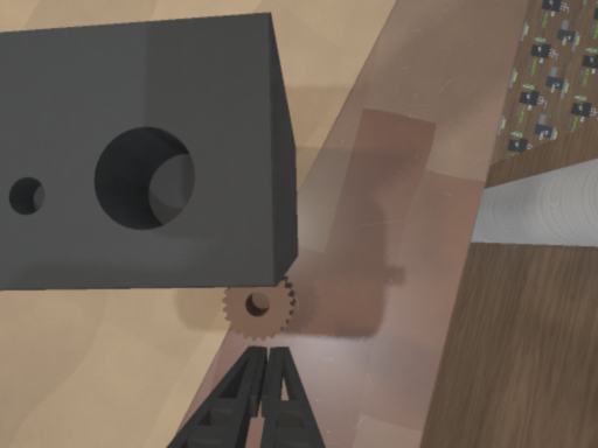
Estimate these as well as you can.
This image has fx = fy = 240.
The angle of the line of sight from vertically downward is 4°.
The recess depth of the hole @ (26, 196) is 0.005m.
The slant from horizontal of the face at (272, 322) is 0°.
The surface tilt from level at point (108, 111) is 0°.
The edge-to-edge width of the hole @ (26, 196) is 0.008m.
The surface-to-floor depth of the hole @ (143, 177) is 0.017m.
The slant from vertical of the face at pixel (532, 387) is 0°.
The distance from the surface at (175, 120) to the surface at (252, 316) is 0.090m.
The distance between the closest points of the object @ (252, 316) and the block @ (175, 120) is 0.004m.
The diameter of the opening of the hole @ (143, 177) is 0.022m.
